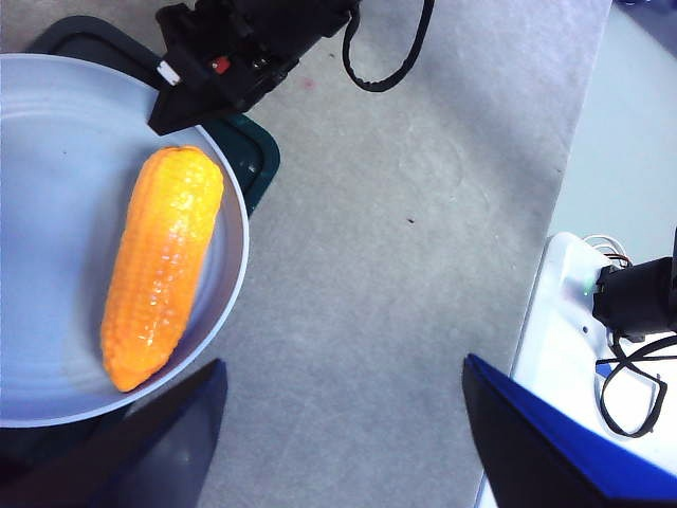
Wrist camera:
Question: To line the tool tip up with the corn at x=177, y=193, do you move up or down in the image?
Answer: Up

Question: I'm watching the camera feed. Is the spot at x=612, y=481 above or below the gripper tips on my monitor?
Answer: Below

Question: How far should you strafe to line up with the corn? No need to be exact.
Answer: 4 inches left

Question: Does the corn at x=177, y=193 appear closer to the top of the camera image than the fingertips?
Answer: Yes

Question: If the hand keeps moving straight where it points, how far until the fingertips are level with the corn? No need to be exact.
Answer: 6 inches

